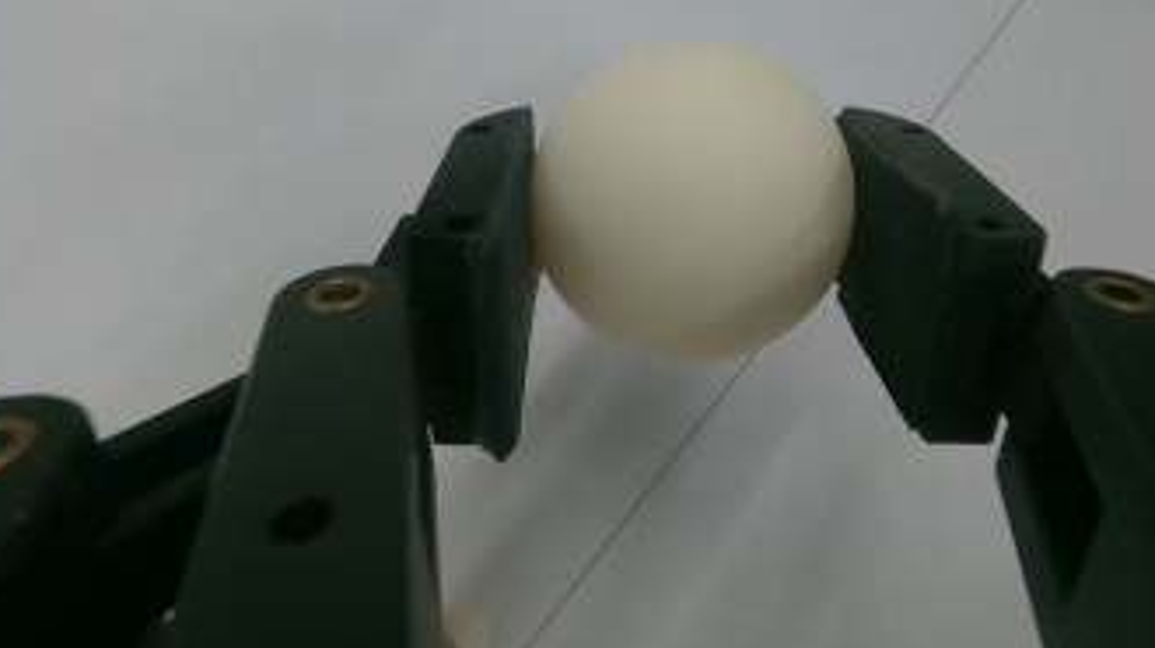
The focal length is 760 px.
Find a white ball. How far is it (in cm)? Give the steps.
Pixel: (691, 281)
Edge pixels: (533, 201), (852, 201)
Span in pixels = 852 - 533 = 319 px
Physical span: about 4.3 cm
Distance from the camera = focal length * physical span / span in pixels = 760 * 4.3 / 319 = 10.2 cm
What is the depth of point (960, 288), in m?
0.080
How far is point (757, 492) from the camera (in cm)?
13.3
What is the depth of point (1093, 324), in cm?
7.1
